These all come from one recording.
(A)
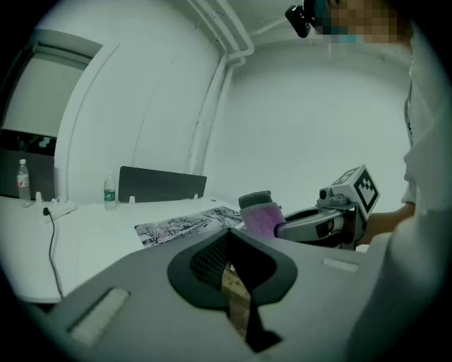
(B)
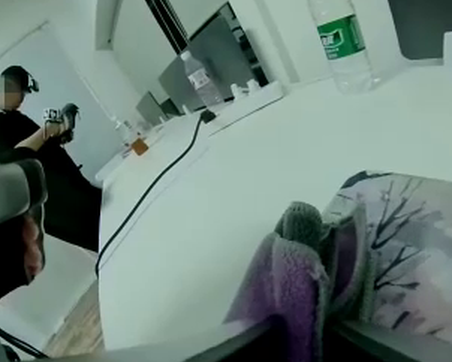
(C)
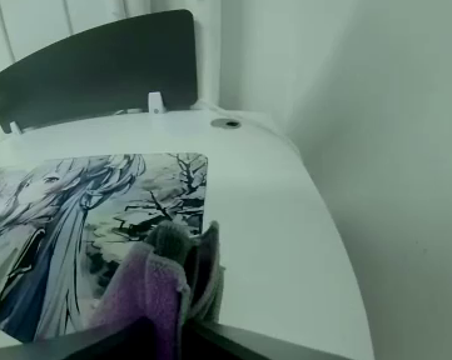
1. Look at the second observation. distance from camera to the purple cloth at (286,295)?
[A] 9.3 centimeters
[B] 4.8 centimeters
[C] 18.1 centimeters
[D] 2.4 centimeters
A
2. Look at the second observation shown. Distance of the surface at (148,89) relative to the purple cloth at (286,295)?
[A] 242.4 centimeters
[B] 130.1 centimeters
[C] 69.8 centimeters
A
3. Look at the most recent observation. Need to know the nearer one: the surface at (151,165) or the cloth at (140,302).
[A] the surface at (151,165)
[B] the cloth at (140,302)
B
